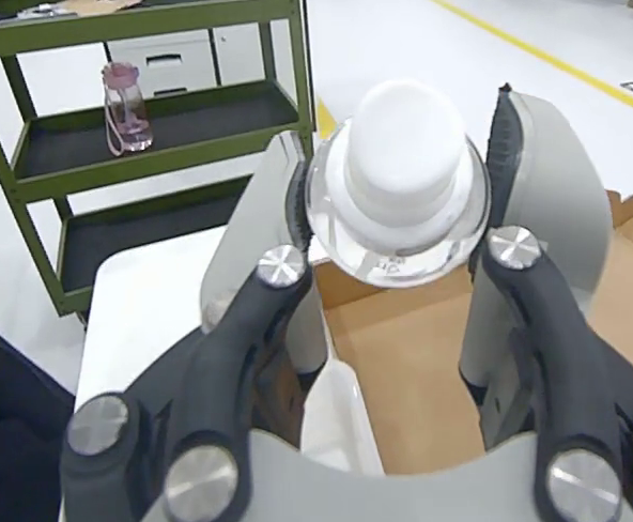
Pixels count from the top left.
**Question:** Estimate the distance from the camera to point (x=160, y=346). Measure in m.
**Answer:** 0.60

**Question:** Does point (x=294, y=37) lie farther from the camera than point (x=573, y=121)?
**Answer:** no

**Question:** Pick the nearer of point (x=34, y=149) and point (x=197, y=209).
**Answer:** point (x=34, y=149)

**Question:** Give the depth of point (x=325, y=67) relative to the camera. Measure in m.
**Answer:** 2.56

**Question:** camera to point (x=572, y=35) distance pls
Measure in m.
**Answer:** 2.62

**Question:** Measure point (x=294, y=37) to point (x=573, y=121), straight line. Measure in m.
**Answer:** 1.35

